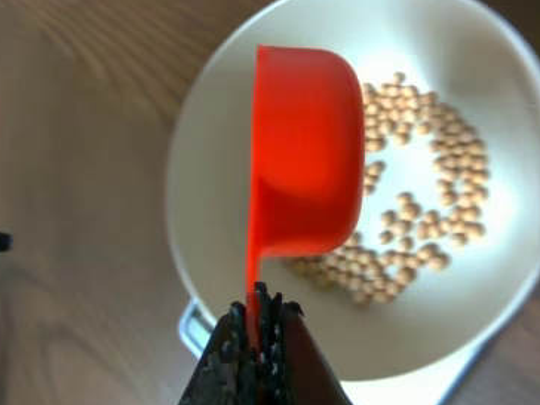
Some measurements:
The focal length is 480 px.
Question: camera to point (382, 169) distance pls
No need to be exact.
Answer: 247 millimetres

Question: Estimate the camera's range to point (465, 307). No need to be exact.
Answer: 193 millimetres

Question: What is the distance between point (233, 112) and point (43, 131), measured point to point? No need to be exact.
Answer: 288 millimetres

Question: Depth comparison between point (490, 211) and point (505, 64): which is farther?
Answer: point (490, 211)

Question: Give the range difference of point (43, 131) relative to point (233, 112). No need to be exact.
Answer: 205 millimetres

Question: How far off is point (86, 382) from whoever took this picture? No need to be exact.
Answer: 386 millimetres

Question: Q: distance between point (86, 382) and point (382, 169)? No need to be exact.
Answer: 294 millimetres

